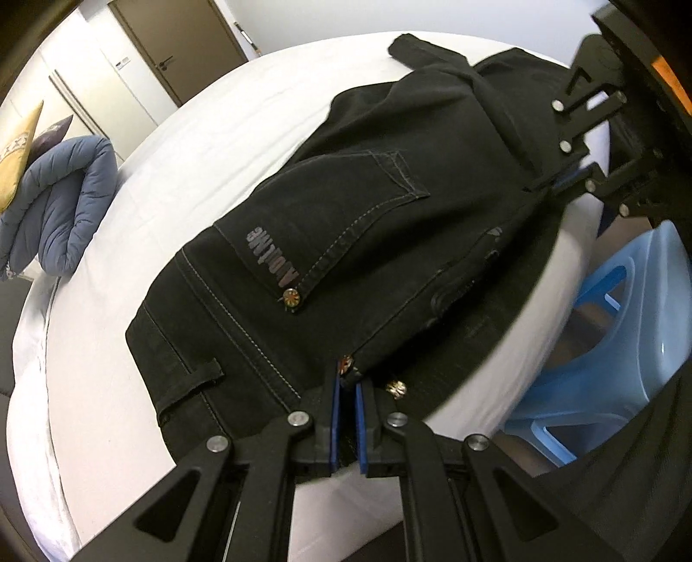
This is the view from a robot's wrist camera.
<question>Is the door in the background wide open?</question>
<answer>No, the door is closed.</answer>
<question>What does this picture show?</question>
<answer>It shows a gripper reaching down to the edge of a dark denim garment spread on a white surface in a room.</answer>
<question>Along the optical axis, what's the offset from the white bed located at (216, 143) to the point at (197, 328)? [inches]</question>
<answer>Estimated -10.4 inches.</answer>
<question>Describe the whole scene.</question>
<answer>A black denim garment with metal buttons and visible stitching lies on a white-covered surface, with a gripper's jaws at the bottom of the view and another gripper at the upper right. A folded blue quilt and cushions are on the left, and a light blue plastic stool stands on the right. A brown door and pale walls are in the background.</answer>
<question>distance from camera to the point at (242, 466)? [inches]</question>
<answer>Estimated at 2.4 inches.</answer>
